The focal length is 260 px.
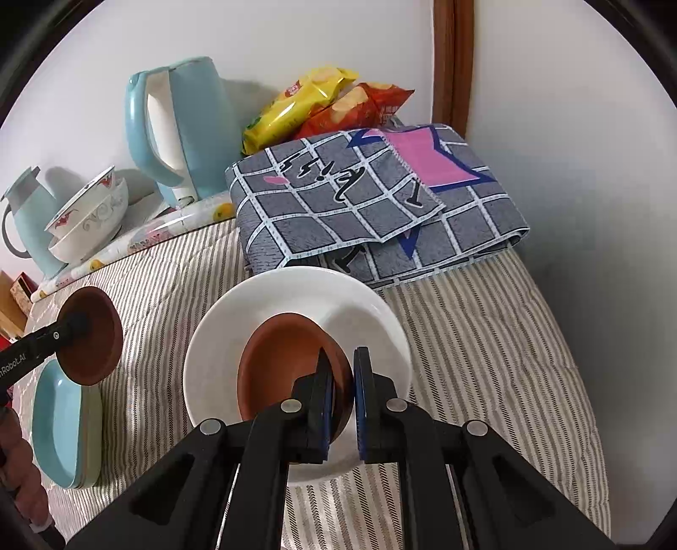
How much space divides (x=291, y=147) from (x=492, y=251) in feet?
0.74

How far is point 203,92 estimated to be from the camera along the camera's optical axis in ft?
0.70

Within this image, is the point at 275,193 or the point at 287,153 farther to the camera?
the point at 287,153

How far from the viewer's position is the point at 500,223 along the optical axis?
197 millimetres

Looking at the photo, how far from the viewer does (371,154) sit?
0.23 m

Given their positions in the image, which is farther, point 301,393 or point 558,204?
point 558,204

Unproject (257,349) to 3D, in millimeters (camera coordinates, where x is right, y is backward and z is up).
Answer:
(-44, -126, -31)

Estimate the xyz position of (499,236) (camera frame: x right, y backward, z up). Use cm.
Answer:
(13.7, -19.5, 4.6)

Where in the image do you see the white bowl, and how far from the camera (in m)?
(296, 305), 0.162 m

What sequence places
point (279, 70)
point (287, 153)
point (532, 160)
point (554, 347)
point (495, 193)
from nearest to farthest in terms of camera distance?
point (554, 347), point (495, 193), point (287, 153), point (532, 160), point (279, 70)

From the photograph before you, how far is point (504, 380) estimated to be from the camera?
0.16 metres

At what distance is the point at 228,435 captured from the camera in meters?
0.07

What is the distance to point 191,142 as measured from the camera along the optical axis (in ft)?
0.78

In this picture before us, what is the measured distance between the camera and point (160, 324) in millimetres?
210

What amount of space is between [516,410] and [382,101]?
1.120 feet

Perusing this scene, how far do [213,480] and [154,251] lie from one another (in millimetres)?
327

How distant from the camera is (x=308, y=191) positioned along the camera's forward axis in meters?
0.23

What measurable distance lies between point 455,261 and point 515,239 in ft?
0.22

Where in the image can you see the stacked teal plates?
[64,423]
